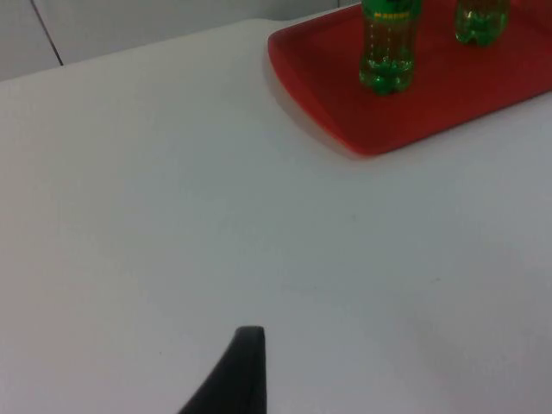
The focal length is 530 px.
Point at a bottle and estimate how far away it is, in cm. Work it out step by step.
Position in the image: (390, 19)
Endpoints: (364, 46), (414, 47)
Apparent span = √((414 - 364)² + (47 - 46)²) = 50 px
Physical span ≈ 5.4 cm
Depth = focal length · physical span / apparent span = 530 · 5.4 / 50 = 57.2 cm
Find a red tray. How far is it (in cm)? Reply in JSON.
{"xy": [462, 82], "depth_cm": 61.8}
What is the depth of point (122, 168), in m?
0.58
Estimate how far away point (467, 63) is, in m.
0.64
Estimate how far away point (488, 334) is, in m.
0.42
